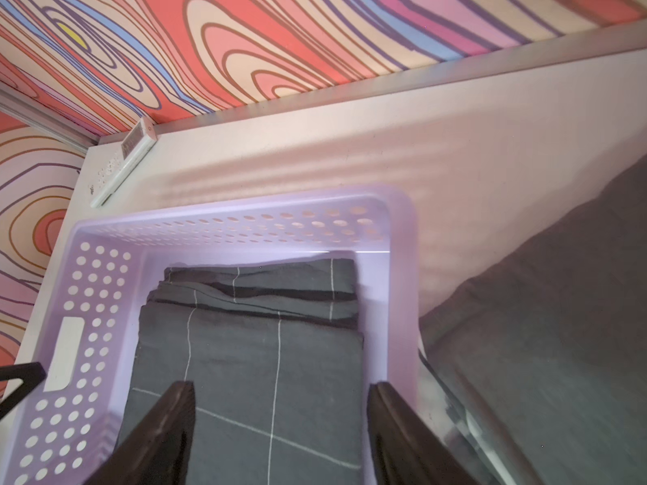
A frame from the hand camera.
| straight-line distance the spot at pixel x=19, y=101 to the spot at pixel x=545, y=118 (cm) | 72.0 |
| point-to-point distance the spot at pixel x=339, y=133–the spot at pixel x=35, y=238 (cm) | 62.2 |
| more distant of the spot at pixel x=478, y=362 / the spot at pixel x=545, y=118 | spot at pixel x=545, y=118 |
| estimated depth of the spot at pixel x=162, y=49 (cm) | 28.4 |
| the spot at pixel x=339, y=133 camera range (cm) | 26.1 |
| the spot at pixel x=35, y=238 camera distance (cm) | 46.6 |
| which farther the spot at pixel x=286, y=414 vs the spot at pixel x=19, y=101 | spot at pixel x=19, y=101 |
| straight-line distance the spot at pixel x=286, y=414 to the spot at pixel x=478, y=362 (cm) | 12.2 |
